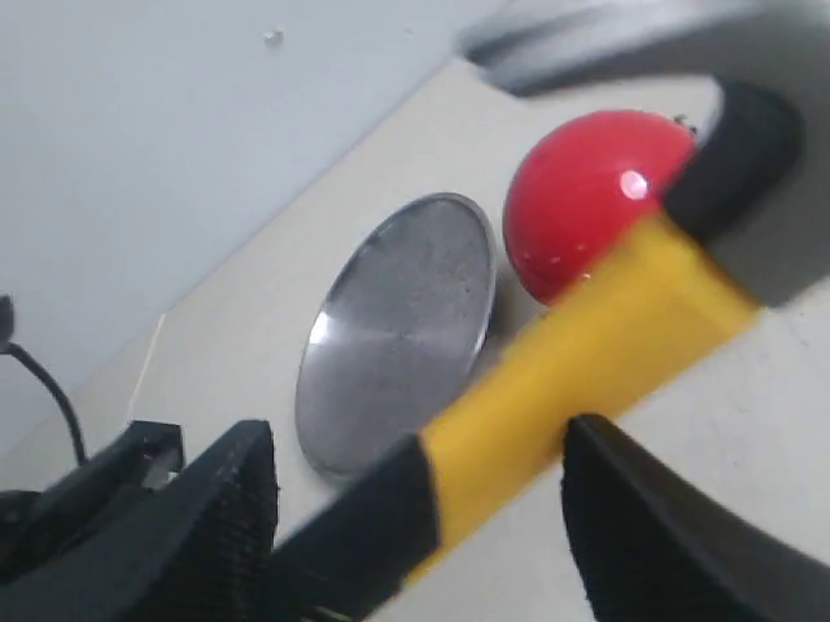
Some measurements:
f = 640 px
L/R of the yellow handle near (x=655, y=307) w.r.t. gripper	Right
